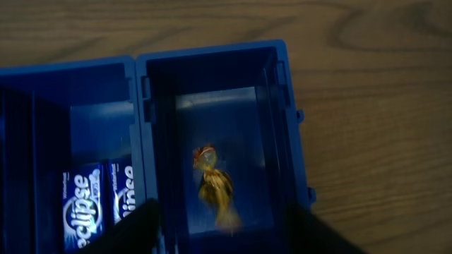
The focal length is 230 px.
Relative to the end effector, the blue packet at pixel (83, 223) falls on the left.
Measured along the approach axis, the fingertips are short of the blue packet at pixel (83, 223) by 0.053 m.
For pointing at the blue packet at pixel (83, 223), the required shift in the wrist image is down.
